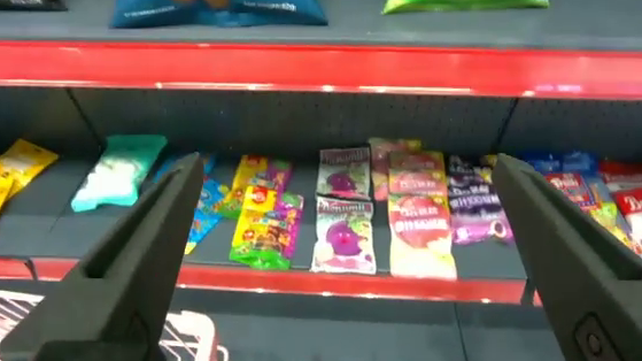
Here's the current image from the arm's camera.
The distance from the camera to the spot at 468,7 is 39.6 cm.
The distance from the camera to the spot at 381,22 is 37.6 cm.
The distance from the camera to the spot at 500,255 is 67.4 cm.
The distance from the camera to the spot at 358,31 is 36.0 cm.
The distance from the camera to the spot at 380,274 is 64.9 cm.
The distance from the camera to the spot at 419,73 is 35.0 cm.
